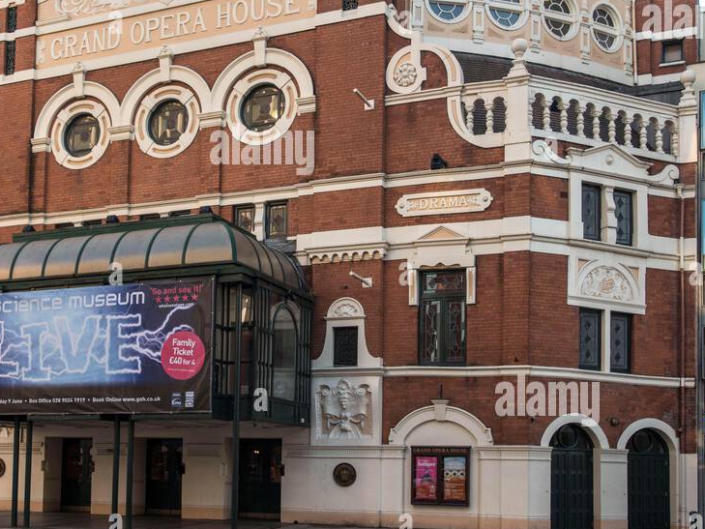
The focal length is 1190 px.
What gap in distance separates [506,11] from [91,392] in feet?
60.7

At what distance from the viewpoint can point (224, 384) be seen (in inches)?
1116

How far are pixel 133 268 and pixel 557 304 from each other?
34.8 feet

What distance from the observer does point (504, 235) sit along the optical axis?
3018 cm

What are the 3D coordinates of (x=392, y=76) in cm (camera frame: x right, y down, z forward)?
(108, -509, 3224)

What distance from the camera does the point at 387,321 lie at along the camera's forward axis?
3147 centimetres

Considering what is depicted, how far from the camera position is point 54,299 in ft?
97.3

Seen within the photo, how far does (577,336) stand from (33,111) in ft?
60.1

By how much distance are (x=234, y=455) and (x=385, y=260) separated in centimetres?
739

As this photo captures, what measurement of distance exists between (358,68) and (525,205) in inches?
242

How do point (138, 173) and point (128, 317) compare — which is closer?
point (128, 317)

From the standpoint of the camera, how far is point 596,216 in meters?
31.4

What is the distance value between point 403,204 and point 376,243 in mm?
1272

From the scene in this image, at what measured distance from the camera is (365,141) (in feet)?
105

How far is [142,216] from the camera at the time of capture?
35.0 meters

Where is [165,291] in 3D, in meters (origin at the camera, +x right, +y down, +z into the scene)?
(-4.47, 0.65, 28.36)

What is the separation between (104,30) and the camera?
36310 mm

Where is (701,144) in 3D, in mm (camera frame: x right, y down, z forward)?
(9799, -3396, 34200)

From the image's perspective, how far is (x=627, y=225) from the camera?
31993 mm

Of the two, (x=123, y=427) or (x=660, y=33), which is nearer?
(x=123, y=427)
